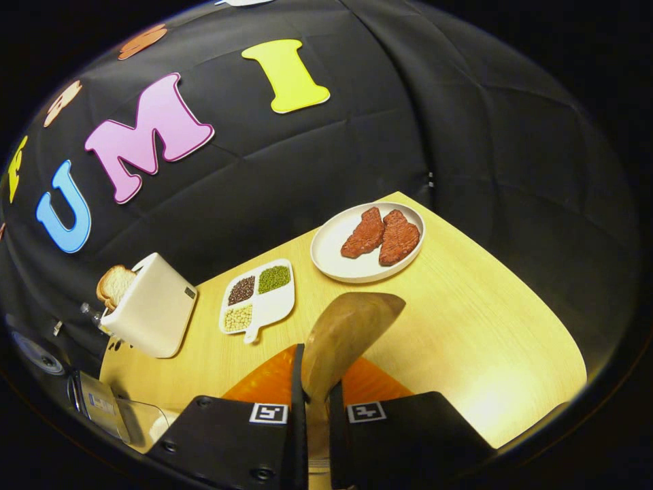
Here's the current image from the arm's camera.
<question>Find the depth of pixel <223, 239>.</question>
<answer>56.4 cm.</answer>
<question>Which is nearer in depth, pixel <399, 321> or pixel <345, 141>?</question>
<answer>Pixel <399, 321>.</answer>
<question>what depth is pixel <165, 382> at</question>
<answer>25.9 cm.</answer>
